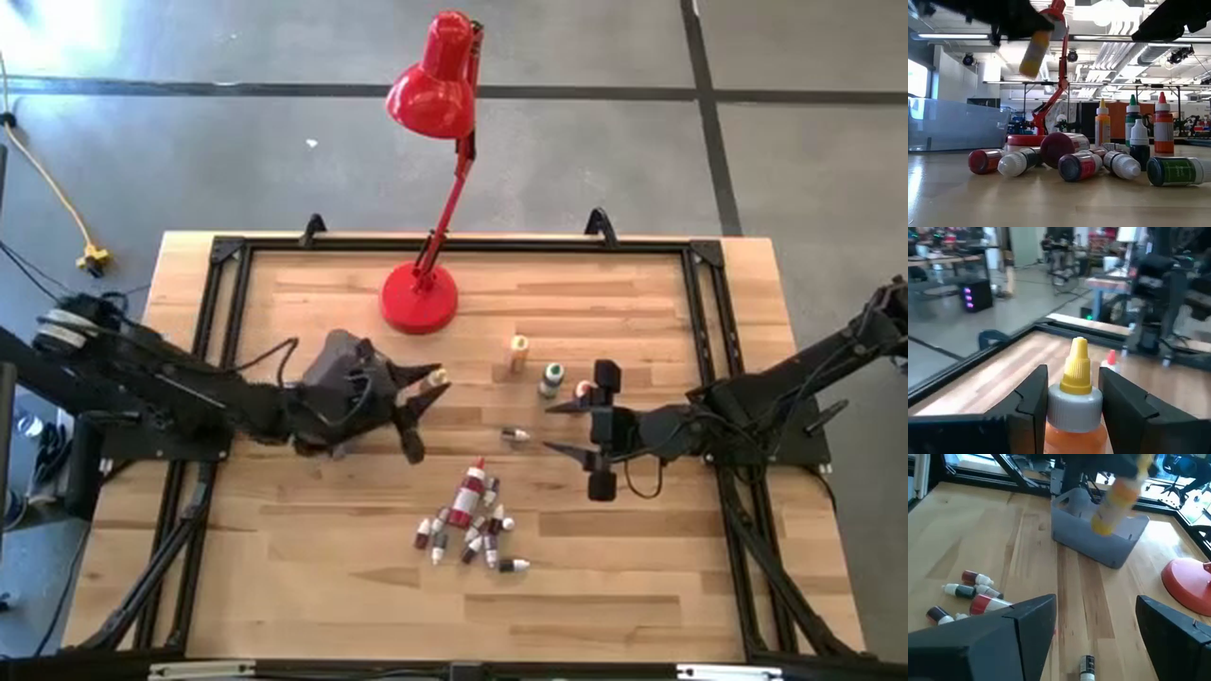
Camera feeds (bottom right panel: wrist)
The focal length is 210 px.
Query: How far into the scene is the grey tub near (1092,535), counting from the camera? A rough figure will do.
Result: 0.40m
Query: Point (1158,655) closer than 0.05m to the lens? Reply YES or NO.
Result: NO
